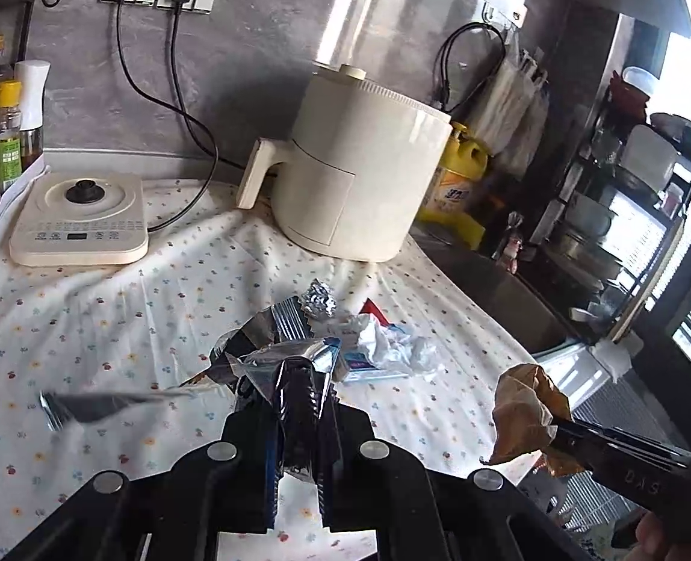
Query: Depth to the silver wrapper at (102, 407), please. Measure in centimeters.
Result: Around 22.5 centimeters.
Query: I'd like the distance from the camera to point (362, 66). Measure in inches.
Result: Depth: 24.2 inches.
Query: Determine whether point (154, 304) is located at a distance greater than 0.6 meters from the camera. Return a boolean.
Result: false
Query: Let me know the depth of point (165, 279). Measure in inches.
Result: 14.7 inches from the camera.
